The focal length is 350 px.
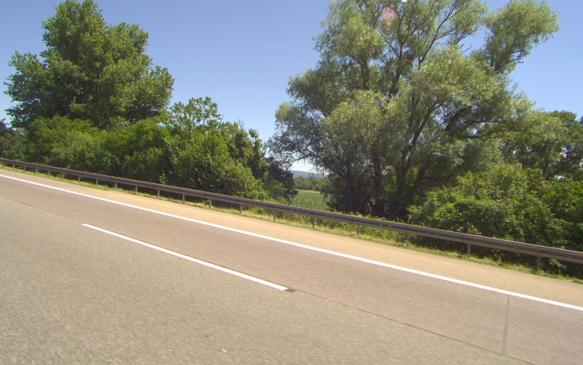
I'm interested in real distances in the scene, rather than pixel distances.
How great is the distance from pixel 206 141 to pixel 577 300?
709 inches

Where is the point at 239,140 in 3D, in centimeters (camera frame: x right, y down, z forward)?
(-334, -255, 2231)

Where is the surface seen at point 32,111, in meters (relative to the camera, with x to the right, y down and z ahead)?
(-30.89, -8.12, 41.64)

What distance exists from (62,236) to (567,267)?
13947mm

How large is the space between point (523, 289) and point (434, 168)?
15139mm

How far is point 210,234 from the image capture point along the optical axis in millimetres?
9502

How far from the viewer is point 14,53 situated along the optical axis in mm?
37689

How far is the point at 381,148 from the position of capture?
62.1ft

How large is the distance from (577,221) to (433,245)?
4699 millimetres

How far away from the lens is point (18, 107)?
4089cm

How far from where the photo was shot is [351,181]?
83.8 ft

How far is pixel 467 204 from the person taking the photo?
43.5 feet

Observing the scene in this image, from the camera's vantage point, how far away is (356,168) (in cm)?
2805

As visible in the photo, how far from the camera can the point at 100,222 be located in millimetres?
9108

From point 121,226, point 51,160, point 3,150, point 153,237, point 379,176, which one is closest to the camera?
point 153,237

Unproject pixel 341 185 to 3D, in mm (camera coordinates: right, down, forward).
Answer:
(3882, 266, 27368)

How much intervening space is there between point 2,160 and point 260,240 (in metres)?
30.9

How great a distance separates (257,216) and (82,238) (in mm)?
10202

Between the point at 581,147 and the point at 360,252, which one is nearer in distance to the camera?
the point at 360,252

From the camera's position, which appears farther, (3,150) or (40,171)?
(3,150)

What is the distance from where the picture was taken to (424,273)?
8.50m

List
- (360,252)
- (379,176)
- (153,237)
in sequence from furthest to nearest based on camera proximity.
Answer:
(379,176) → (360,252) → (153,237)

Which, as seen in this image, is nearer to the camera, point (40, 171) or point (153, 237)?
point (153, 237)
